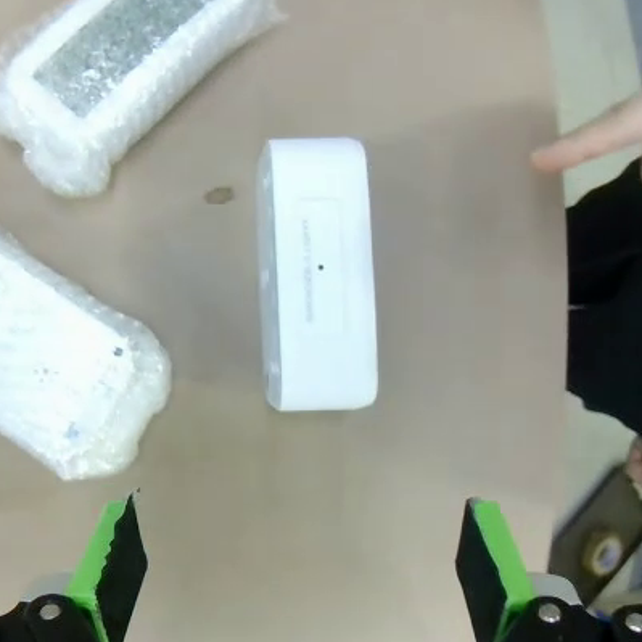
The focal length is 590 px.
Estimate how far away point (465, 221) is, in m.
0.36
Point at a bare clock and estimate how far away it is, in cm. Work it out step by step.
Location: (317, 274)
Edge pixels: (312, 139), (321, 409)
Span in the image = sqrt((321 - 312)^2 + (409 - 139)^2) = 270 px
Actual span ≈ 13.0 cm
Distance = focal length * actual span / span in the image = 590 * 13.0 / 270 = 28.4 cm
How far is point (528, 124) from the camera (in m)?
0.37
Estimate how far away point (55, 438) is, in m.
0.27
